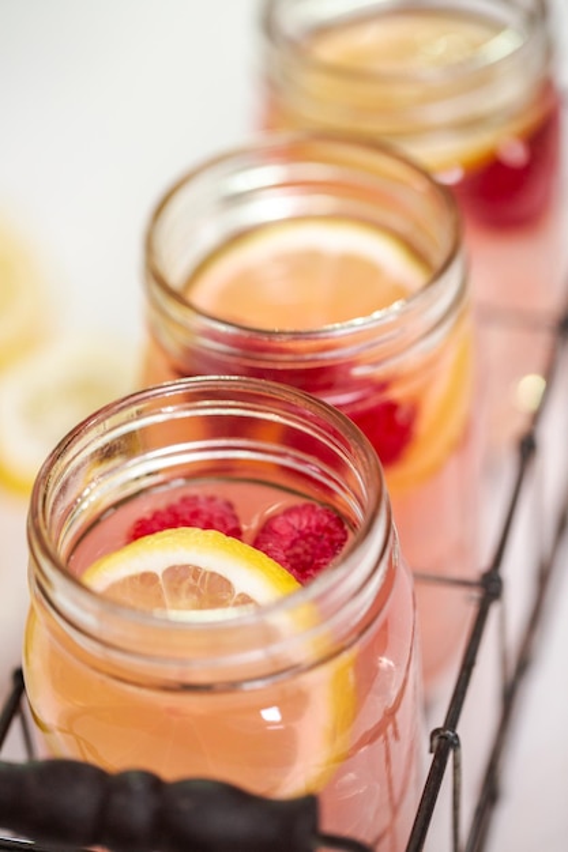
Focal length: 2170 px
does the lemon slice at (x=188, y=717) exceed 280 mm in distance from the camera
yes
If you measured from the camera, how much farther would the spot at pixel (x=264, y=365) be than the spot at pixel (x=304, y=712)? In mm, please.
68 mm
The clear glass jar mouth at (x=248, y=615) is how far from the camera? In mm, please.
370 mm
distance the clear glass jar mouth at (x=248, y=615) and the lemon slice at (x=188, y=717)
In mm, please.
26 mm
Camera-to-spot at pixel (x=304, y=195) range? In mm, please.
541 mm
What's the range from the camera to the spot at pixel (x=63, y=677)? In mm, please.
398 mm
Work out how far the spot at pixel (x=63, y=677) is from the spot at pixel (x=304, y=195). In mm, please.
183 mm
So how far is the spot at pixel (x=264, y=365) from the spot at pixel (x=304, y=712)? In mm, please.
93 mm
